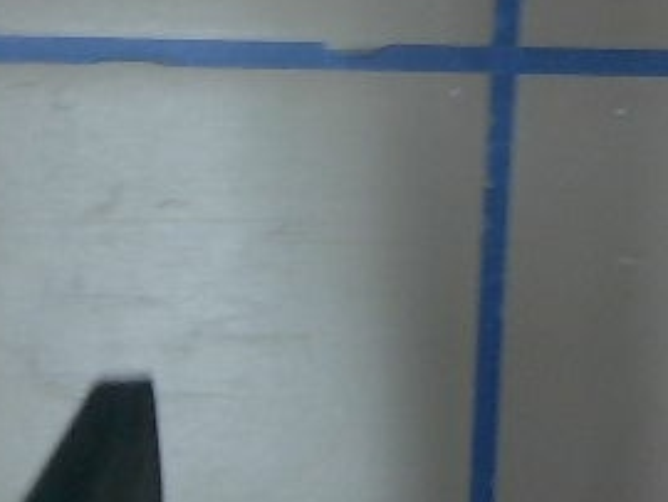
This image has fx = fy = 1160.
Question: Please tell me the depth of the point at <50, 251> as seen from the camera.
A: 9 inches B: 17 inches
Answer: B

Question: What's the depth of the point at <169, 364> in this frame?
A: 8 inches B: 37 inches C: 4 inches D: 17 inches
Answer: D

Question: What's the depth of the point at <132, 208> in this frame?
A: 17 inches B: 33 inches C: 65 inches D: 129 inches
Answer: A

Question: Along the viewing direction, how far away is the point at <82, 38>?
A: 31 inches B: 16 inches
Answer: B

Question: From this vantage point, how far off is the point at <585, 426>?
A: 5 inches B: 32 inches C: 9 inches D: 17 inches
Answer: D

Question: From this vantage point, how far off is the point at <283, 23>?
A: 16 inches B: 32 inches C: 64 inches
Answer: A

